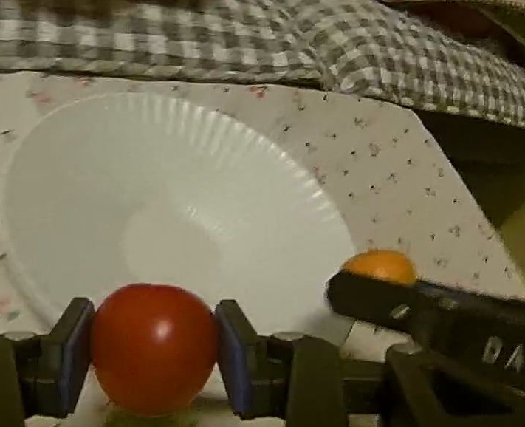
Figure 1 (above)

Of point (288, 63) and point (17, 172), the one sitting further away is point (288, 63).
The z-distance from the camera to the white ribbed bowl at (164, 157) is 356 millimetres.
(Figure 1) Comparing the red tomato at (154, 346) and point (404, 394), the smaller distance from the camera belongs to point (404, 394).
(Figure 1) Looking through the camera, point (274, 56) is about 496 millimetres away.
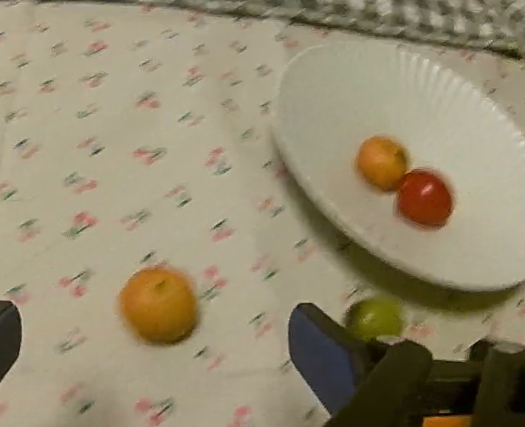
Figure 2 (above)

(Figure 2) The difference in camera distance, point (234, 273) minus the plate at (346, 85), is -91 millimetres.
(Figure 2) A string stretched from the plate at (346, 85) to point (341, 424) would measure 334 millimetres.
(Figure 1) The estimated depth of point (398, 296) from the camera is 189 millimetres.
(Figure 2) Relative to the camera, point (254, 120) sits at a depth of 369 millimetres.
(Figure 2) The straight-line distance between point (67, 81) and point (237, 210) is 147 millimetres.
